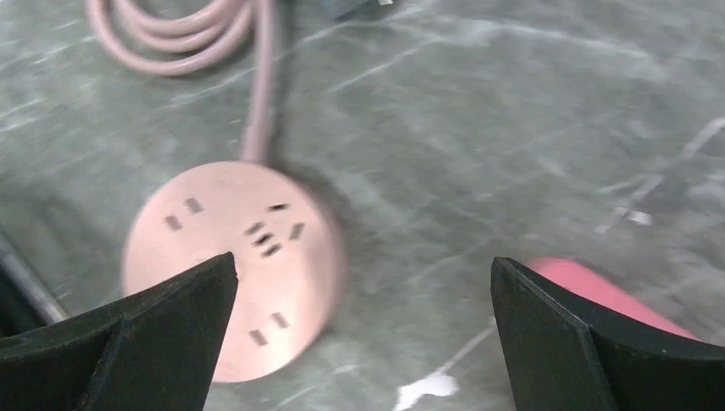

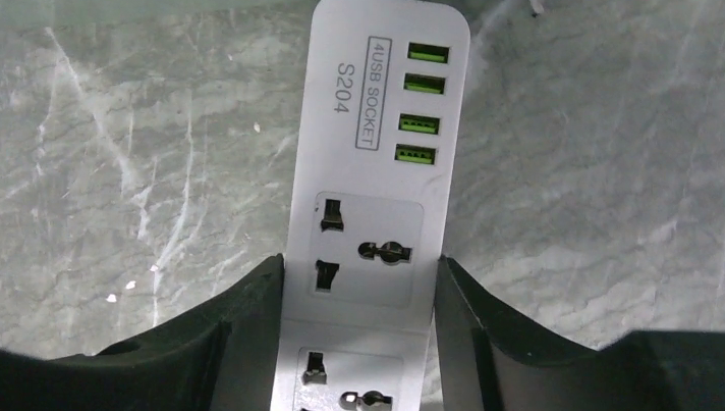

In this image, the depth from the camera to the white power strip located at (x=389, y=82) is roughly 0.134 meters.
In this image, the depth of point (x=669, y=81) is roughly 0.162 meters.
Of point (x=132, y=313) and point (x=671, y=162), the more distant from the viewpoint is point (x=132, y=313).
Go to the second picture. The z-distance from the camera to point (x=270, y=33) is 0.168 meters.
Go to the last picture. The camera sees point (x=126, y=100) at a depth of 0.176 meters.
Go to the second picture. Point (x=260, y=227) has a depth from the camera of 0.182 meters.
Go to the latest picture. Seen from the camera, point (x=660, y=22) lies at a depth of 0.158 meters.
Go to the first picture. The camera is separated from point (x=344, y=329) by 0.223 meters.
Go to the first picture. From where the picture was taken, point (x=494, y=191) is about 0.217 meters away.
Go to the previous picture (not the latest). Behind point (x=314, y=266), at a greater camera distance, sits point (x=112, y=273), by 0.044 meters.
